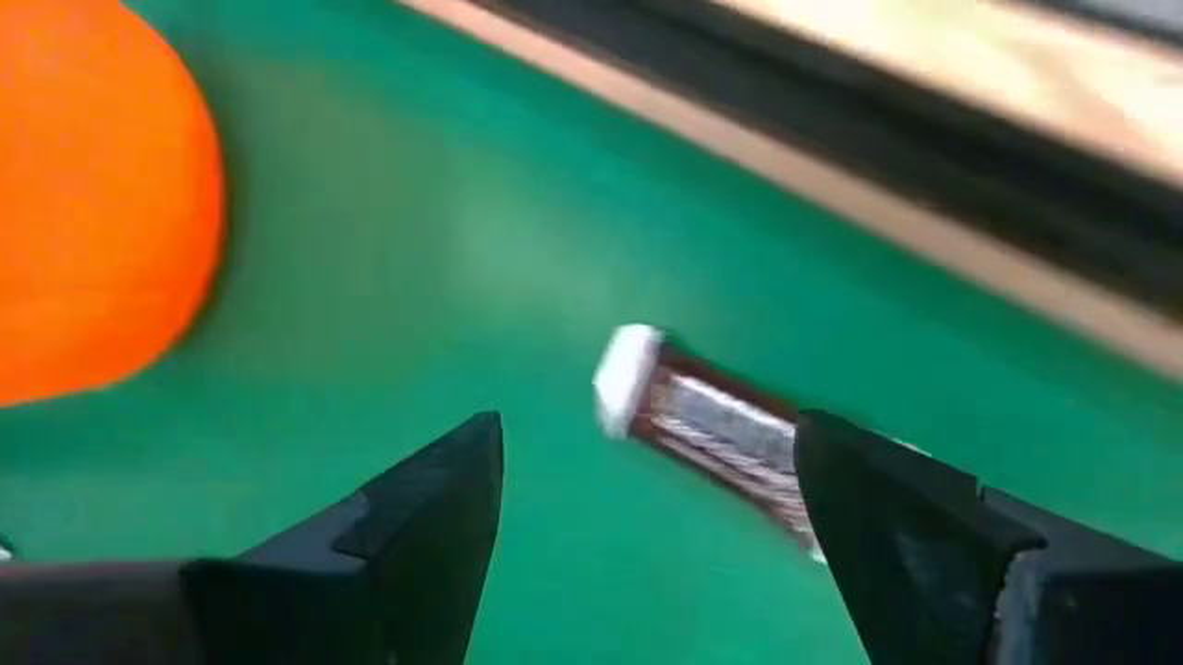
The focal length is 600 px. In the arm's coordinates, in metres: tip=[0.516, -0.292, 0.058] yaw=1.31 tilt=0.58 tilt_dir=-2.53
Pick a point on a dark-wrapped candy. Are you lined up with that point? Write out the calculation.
Dark-wrapped candy: pixel (712, 425)
Spot straight below the gripper: (720, 410)
Offset right in the image ≈ -0.002 m
Offset up in the image ≈ -0.005 m
Image right, in the arm's axes = (cos(yaw), sin(yaw)) = (cos(1.31), sin(1.31)) = (0.258, 0.966)
Image up, in the arm's axes = (-sin(yaw), cos(yaw)) = (-0.966, 0.258)
Move = offset right × image right + offset up × image up = -0.002 × (0.258, 0.966) + (-0.005) × (-0.966, 0.258) = (0.004, -0.003) m
Goal = tip + move = (0.516, -0.292) + (0.004, -0.003) = (0.520, -0.295) m
Length of the move = √(0.004² + (-0.003)²) = 0.005 m
Lined up (within 0.02 m)? 0.005 < 0.02, so yes
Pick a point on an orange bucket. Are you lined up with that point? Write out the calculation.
Orange bucket: pixel (93, 204)
Spot straight below the gripper: (720, 410)
Offset right in the image ≈ -0.177 m
Offset up in the image ≈ 0.056 m
Image right, in the arm's axes = (cos(yaw), sin(yaw)) = (cos(1.31), sin(1.31)) = (0.258, 0.966)
Image up, in the arm's axes = (-sin(yaw), cos(yaw)) = (-0.966, 0.258)
Move = offset right × image right + offset up × image up = -0.177 × (0.258, 0.966) + 0.056 × (-0.966, 0.258) = (-0.100, -0.157) m
Goal = tip + move = (0.516, -0.292) + (-0.100, -0.157) = (0.416, -0.449) m
Length of the move = √((-0.100)² + (-0.157)²) = 0.186 m
Lined up (within 0.02 m)? 0.186 ≥ 0.02, so no
